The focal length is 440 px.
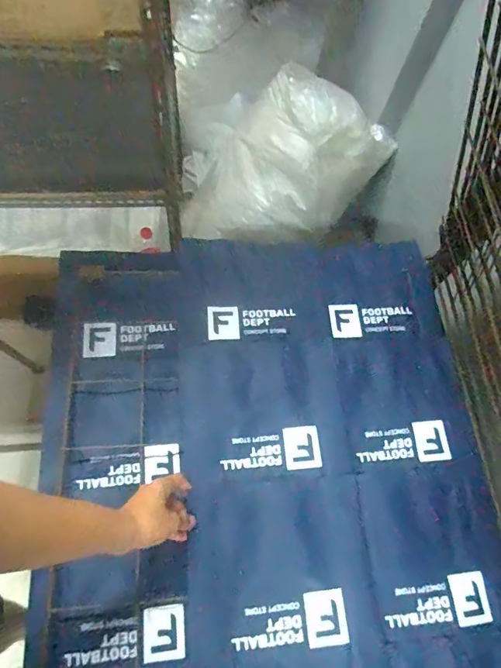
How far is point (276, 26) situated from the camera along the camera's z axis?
4.427 ft

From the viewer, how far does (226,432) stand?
0.674 m

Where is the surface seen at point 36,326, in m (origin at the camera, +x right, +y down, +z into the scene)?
(-0.668, -0.023, 1.376)

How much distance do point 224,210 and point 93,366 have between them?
2.409 ft

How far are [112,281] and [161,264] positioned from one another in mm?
174

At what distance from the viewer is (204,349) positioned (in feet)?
2.379

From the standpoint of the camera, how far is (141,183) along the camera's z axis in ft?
3.582

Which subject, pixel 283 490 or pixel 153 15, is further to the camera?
pixel 153 15

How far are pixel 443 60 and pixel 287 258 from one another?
0.625m

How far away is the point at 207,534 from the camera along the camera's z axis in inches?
24.54

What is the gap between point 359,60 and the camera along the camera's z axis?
152.7 centimetres

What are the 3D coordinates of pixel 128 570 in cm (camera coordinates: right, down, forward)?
(-16.6, 32.2, 59.8)

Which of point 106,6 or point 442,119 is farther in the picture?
point 442,119

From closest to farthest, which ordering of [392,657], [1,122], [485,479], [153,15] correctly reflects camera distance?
1. [392,657]
2. [485,479]
3. [153,15]
4. [1,122]

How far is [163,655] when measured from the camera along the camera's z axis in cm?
56.5

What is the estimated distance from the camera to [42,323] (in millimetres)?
1379

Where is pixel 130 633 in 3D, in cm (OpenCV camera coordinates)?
(-15.6, 39.0, 57.2)

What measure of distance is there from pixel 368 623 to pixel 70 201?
1066 millimetres

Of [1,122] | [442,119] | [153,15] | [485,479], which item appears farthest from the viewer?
[442,119]

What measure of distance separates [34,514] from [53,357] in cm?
104.0

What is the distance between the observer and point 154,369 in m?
0.718

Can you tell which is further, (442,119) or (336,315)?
(442,119)

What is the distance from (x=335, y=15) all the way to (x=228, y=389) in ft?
4.279
